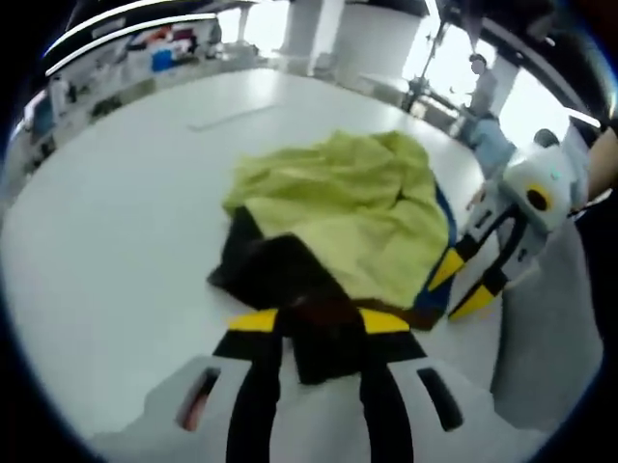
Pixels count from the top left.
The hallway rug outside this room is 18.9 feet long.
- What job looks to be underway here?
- Handling or folding cloth
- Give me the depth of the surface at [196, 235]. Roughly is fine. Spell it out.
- Seventeen centimetres
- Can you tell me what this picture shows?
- A gripper with yellow-tipped fingers reaches toward a pile of yellow-green and dark cloth on a white table, with another gripper at the right.
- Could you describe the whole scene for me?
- A wide fisheye view shows a white table with a crumpled yellow-green cloth and some darker fabric on it. Two grippers with black and yellow fingertips are near the cloth, one at the bottom and one at the right. Behind them is a bright room with windows, strip lights and a person wearing a cap.
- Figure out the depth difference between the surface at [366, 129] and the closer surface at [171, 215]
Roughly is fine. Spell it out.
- Twenty-five centimetres
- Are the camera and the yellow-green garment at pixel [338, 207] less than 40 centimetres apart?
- Yes
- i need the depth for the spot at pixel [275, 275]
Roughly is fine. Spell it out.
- Thirteen centimetres
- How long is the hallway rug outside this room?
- The hallway rug is 18.9 feet long.
